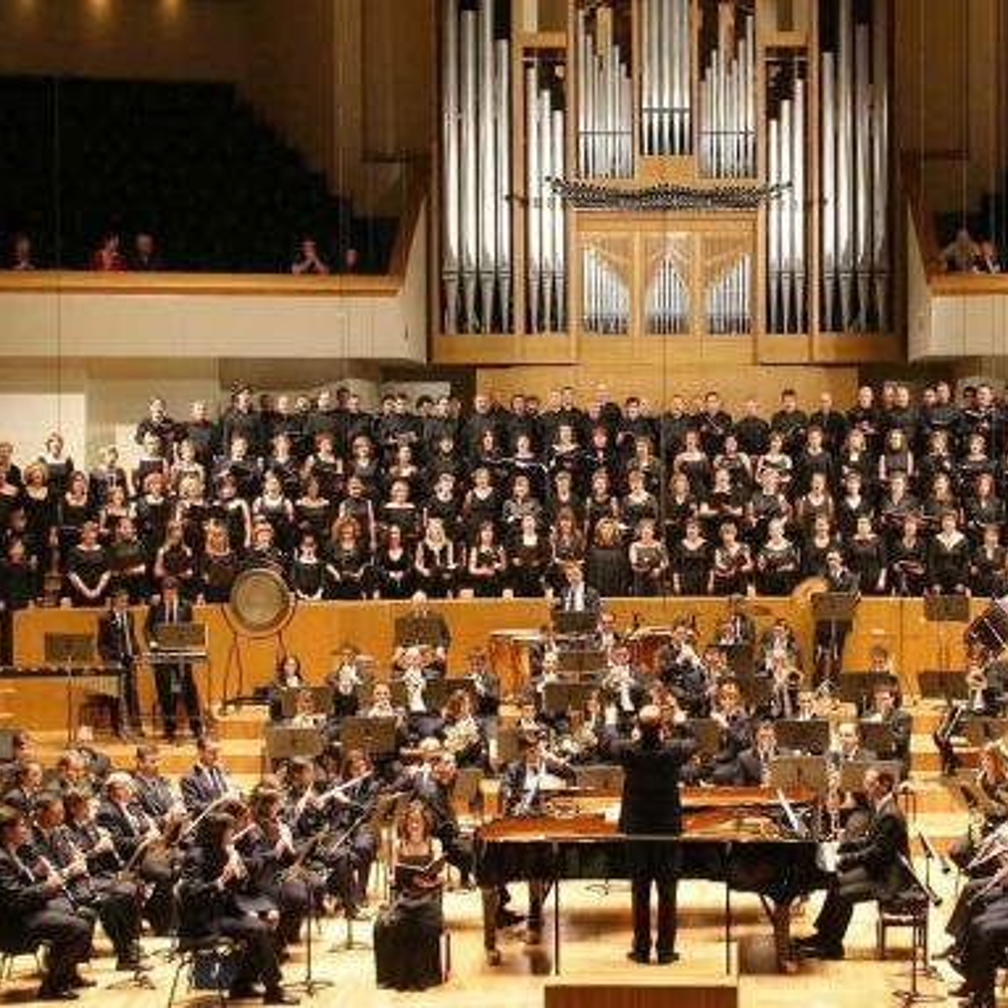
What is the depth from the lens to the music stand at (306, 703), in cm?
1545.3
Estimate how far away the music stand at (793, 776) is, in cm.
1303.1
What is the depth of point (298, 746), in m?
13.844
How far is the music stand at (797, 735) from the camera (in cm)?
1410.9
